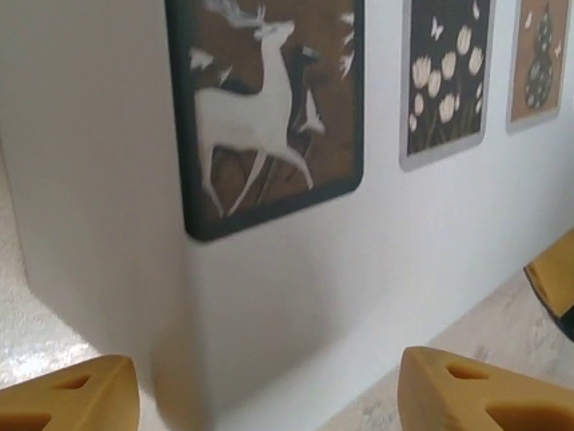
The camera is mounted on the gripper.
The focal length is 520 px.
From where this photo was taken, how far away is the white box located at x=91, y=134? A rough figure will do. 9 cm.
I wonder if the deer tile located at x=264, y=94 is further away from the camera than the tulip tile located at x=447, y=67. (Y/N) N.
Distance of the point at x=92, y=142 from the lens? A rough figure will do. 9 cm.
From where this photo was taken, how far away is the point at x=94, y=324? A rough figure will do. 11 cm.
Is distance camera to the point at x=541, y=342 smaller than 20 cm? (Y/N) N.
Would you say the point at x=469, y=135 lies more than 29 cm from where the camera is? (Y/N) N.
